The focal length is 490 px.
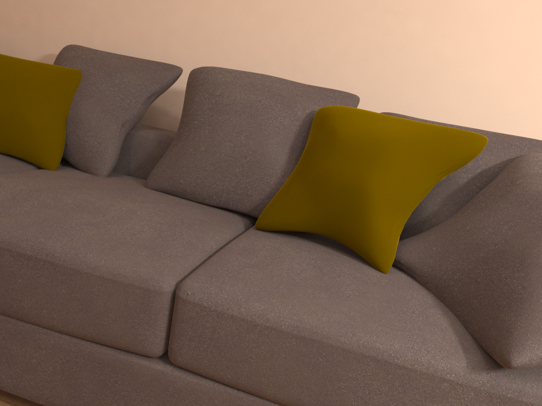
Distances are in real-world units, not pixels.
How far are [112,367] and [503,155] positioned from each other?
4.66 ft

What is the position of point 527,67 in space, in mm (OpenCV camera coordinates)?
(1177, -622, 2222)

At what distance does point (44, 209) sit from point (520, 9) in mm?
2148

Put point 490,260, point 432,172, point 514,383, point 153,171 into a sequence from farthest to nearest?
point 153,171 > point 432,172 > point 490,260 > point 514,383

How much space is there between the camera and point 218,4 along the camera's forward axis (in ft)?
8.29

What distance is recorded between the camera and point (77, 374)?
137 centimetres

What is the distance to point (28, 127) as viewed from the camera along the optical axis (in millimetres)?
2092

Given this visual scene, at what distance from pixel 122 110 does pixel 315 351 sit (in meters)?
1.52

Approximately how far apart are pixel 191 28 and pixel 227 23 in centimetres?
20

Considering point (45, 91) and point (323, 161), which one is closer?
point (323, 161)

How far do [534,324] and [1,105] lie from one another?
2142mm

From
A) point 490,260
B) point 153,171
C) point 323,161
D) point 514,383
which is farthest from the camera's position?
point 153,171

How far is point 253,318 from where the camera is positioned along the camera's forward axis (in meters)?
1.19

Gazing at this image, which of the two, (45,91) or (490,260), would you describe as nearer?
(490,260)

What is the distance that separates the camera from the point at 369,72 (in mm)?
2400

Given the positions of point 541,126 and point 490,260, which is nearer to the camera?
point 490,260

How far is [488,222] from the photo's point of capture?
136cm

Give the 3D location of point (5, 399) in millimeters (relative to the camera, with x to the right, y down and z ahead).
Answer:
(-817, 605, 1497)

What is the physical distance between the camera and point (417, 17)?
7.54 ft

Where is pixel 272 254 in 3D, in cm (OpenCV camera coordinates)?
(0, 16, 152)

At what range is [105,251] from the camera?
4.35 ft

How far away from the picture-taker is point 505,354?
104cm

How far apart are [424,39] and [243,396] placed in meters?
1.85
